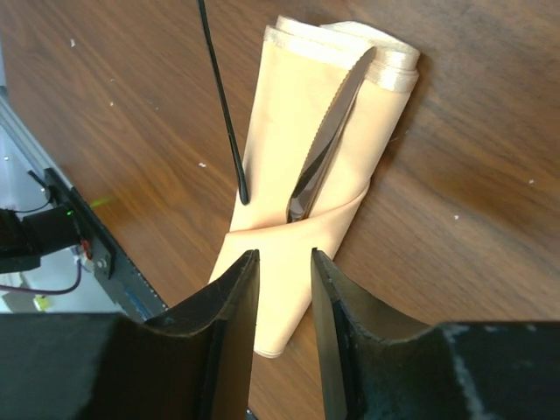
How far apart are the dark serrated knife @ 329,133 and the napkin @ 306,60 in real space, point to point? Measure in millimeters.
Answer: 41 millimeters or so.
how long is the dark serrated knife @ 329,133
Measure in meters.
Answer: 0.109 meters, roughly.
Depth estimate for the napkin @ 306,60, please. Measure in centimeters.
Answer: Its depth is about 18.8 centimeters.
